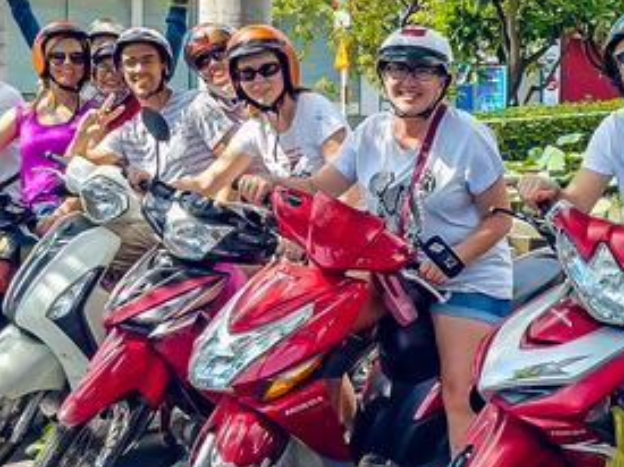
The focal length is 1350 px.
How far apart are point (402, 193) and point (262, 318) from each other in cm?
63

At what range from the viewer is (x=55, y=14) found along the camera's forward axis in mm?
28232

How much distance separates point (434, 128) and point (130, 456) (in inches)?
95.9

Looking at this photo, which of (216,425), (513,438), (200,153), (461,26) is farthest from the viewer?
(461,26)

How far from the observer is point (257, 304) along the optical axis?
173 inches

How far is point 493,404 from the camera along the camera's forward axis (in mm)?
3784

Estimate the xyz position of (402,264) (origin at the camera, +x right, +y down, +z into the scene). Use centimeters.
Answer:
(29, 10, 428)

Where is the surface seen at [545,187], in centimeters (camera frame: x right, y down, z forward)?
(68, -13, 390)

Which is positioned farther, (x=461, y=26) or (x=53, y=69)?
(x=461, y=26)

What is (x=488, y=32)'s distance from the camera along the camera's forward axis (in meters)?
12.9

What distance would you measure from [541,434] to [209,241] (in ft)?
5.17

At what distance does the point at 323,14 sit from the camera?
86.6ft

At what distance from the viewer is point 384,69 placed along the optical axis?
4563 millimetres

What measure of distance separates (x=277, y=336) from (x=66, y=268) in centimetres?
137

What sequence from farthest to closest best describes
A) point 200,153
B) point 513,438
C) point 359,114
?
point 359,114 > point 200,153 > point 513,438

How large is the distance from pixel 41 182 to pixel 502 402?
10.4 feet

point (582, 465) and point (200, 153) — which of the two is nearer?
point (582, 465)

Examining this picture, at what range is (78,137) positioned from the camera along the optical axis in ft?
20.1

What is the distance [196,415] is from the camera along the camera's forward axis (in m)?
5.36

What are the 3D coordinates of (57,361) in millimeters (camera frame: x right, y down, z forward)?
(-962, 482, 5380)

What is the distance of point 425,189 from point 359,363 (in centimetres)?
84

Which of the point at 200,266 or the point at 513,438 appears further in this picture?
the point at 200,266

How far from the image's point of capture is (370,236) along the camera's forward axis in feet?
13.9
